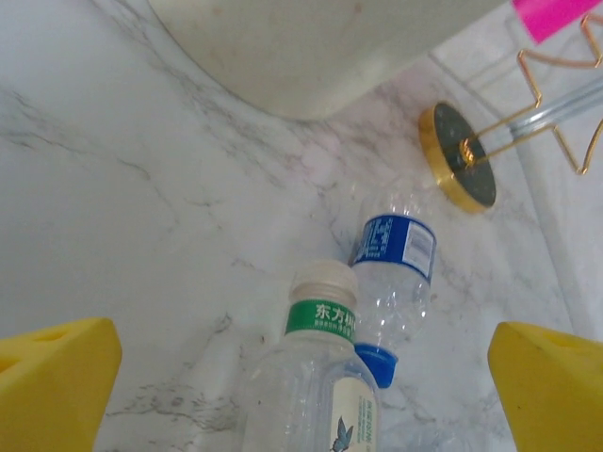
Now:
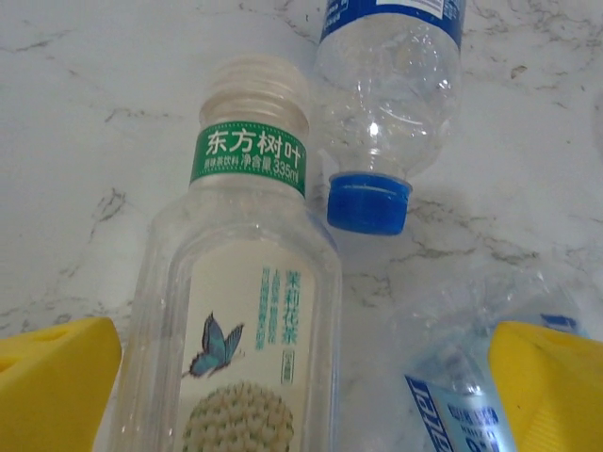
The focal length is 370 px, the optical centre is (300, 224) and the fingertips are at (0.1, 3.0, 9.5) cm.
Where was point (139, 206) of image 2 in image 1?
[239, 328]
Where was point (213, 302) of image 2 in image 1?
[341, 410]
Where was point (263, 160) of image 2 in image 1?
[347, 330]
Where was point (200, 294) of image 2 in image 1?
[336, 404]
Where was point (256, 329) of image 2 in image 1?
[357, 430]
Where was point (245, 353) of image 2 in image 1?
[353, 443]
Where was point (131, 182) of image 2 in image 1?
[237, 310]
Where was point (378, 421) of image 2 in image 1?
out of view
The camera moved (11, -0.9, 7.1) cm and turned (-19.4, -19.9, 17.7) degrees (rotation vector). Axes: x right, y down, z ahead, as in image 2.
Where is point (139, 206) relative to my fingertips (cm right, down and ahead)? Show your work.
In image 1: (239, 328)
Lens distortion: small
With the camera's turn undone = (239, 328) rotated by (19.4, 19.9, -17.7) degrees = (383, 195)
Parallax in x = 383 - 139 = 244 px
Pixels from centre = 383 - 300 = 83 px
Depth = (focal length * move right - pixels from centre * move ahead) / parallax = (370 * 11 - 83 * 7.1) / 244 = (4070 - 589.3) / 244 = 3480.7 / 244 = 14.3 cm
Right of the camera = (x - centre x) * depth / focal length = (139 - 300) * 14.3 / 370 = -6.2 cm
Down from the camera = (y - centre y) * depth / focal length = (206 - 224) * 14.3 / 370 = -0.7 cm
From the fingertips = (right, down, depth) - fingertips = (-6.2, -0.7, 14.3) - (0.1, 3.0, 9.5) = (-6.3, -3.7, 4.8) cm
If I closed now, would that point be between the fingertips? no
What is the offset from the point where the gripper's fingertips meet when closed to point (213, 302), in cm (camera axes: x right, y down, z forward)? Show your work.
In image 1: (341, 410)
Lens distortion: small
With the camera's turn undone = (341, 410) rotated by (19.4, 19.9, -17.7) degrees = (509, 244)
Parallax in x = 509 - 213 = 296 px
Pixels from centre = 509 - 300 = 209 px
Depth = (focal length * move right - pixels from centre * move ahead) / parallax = (370 * 11 - 209 * 7.1) / 296 = (4070 - 1483.9) / 296 = 2586.1 / 296 = 8.7 cm
Right of the camera = (x - centre x) * depth / focal length = (213 - 300) * 8.7 / 370 = -2.0 cm
Down from the camera = (y - centre y) * depth / focal length = (302 - 224) * 8.7 / 370 = 1.8 cm
From the fingertips = (right, down, depth) - fingertips = (-2.0, 1.8, 8.7) - (0.1, 3.0, 9.5) = (-2.1, -1.2, -0.8) cm
If I closed now, would that point be between the fingertips? maybe
